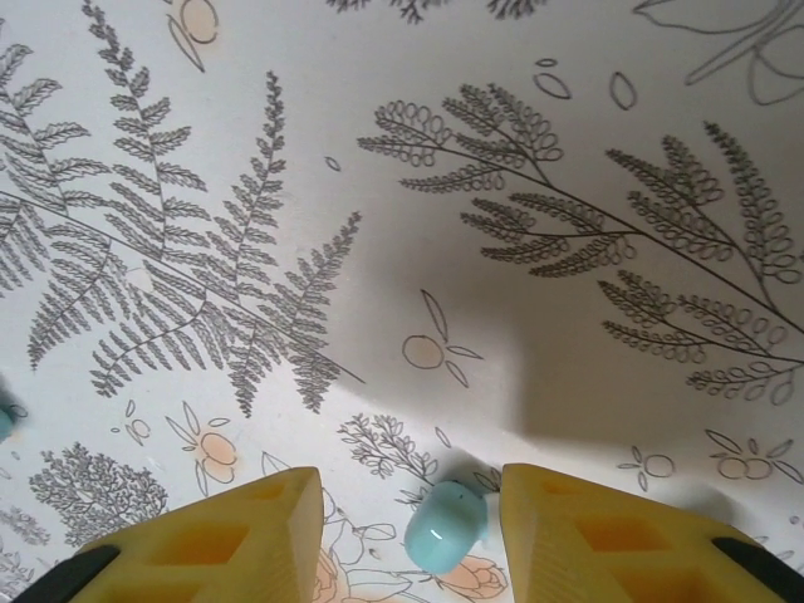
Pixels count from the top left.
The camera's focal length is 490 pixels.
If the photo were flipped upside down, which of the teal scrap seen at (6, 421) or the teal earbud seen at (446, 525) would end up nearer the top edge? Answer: the teal earbud
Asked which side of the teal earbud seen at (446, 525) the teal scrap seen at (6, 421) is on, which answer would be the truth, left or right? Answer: left
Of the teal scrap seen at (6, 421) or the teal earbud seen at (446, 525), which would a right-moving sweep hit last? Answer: the teal earbud
